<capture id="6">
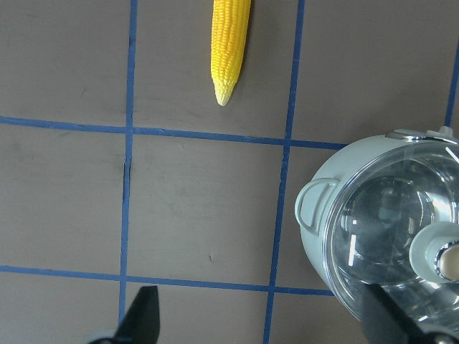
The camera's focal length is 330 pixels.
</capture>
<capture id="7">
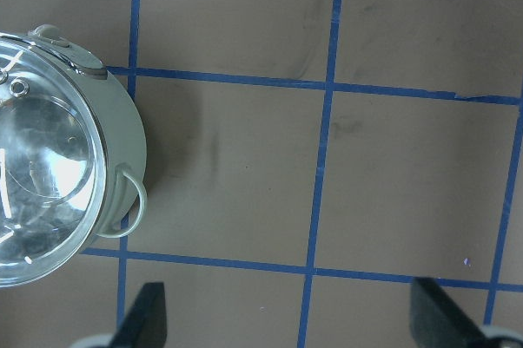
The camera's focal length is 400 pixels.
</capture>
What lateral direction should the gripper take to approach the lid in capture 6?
right

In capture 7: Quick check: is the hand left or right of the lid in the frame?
right

